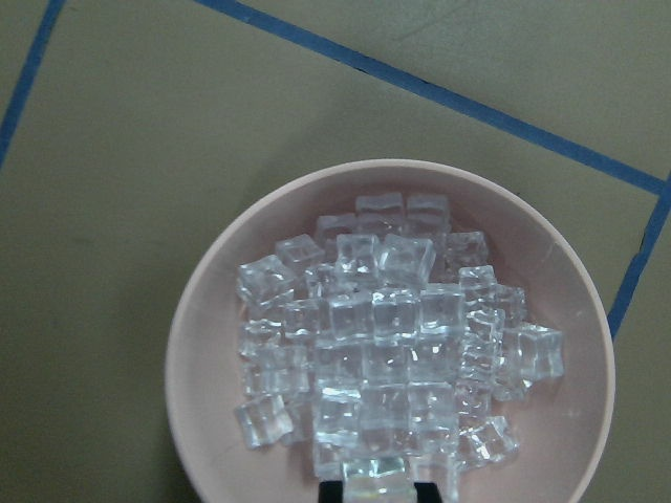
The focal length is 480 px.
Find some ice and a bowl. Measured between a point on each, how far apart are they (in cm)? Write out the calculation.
Ice: at (264, 419), depth ~ 26.8 cm
Bowl: at (560, 424), depth ~ 24.1 cm
Gap in the image plane ~ 15.1 cm
Depth gap = 26.8 - 24.1 = 2.7 cm
Straight-line distance = sqrt(gap in the image plane**2 + depth gap**2) = sqrt(15.1**2 + 2.7**2) = 15.3 cm
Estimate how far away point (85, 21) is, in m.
0.305
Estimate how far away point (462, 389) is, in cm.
26.3
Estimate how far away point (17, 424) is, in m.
0.315
